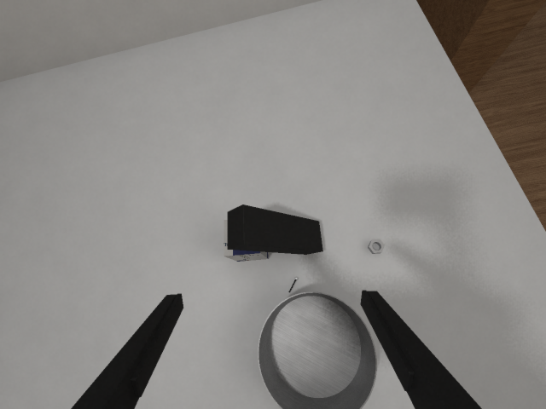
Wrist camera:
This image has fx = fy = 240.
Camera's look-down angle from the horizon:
70°
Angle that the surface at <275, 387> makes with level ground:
85°
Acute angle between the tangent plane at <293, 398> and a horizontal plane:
83°
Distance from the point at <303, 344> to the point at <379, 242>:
183 mm
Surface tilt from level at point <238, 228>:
40°
